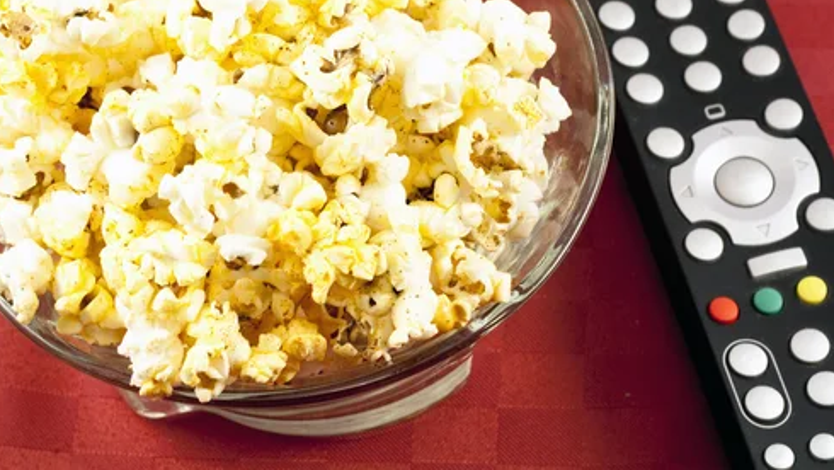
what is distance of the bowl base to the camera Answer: 58.2 centimeters
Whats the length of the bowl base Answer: 9.8 centimeters
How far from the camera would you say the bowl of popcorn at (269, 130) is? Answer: 50.8 centimeters
